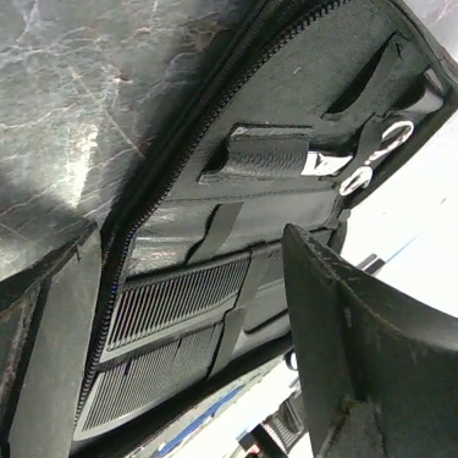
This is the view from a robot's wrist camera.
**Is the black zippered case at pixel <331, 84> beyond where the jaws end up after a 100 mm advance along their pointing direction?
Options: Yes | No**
No

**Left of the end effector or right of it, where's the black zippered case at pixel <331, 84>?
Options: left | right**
right

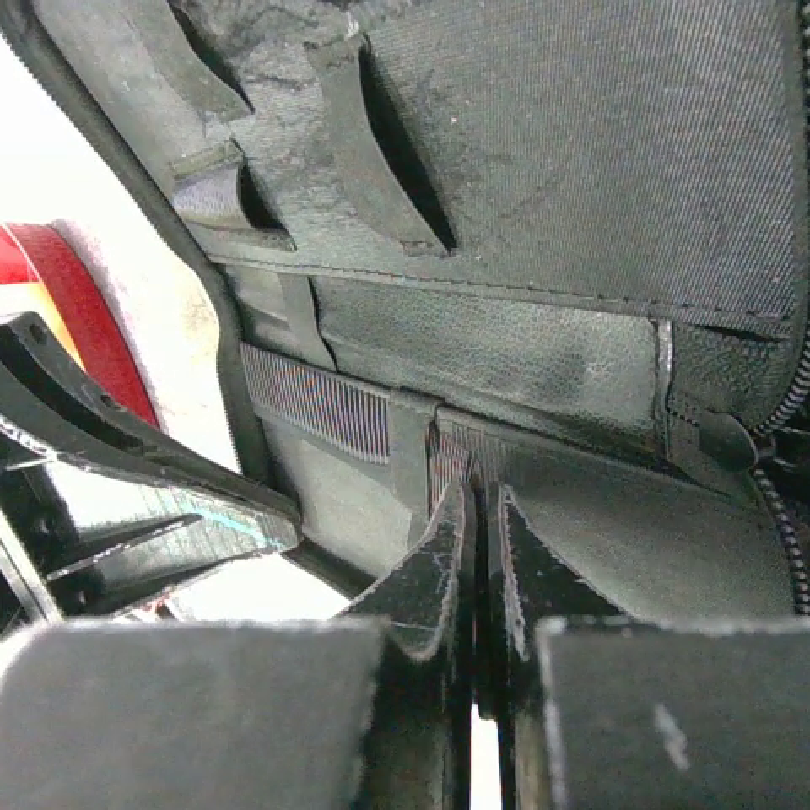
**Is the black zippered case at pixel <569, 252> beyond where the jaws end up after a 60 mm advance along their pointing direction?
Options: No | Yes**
No

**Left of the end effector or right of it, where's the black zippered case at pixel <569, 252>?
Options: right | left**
right

